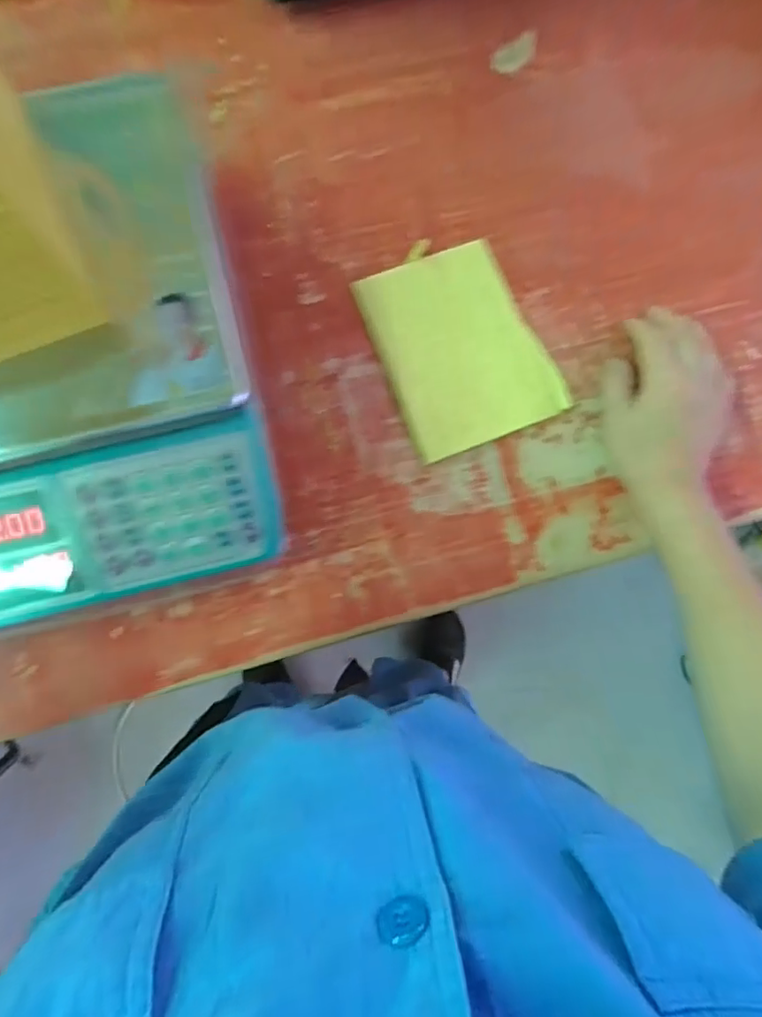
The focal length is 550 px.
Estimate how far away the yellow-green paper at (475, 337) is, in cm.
44.2
